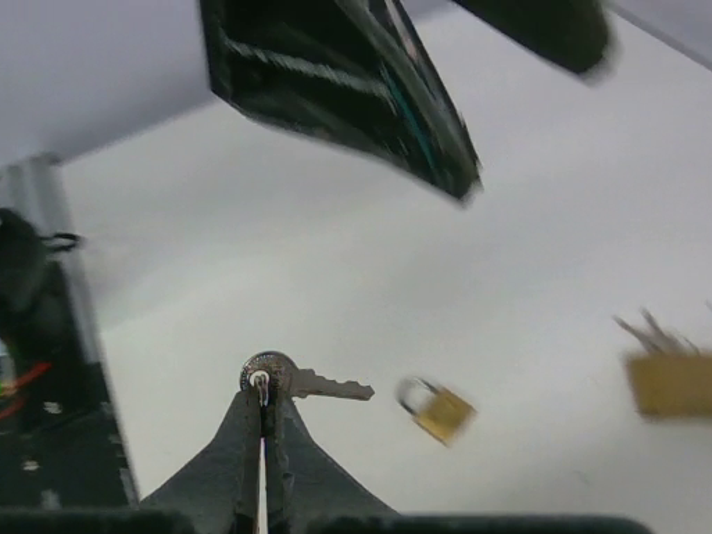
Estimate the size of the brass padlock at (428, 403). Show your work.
Real size ≈ 6.0 cm
Endpoints: (399, 383), (462, 427)
Size in pixels = √((462 − 399)² + (427 − 383)²) = 77 px
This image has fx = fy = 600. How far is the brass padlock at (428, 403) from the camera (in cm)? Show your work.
Distance = focal length × real size ÷ size in pixels = 600 × 6.0 ÷ 77 = 46.8 cm
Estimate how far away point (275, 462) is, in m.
0.098
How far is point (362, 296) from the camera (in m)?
0.550
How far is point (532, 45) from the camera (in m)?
0.196
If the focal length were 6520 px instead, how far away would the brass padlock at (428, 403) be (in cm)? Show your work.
Distance = focal length × real size ÷ size in pixels = 6520 × 6.0 ÷ 77 = 508.1 cm
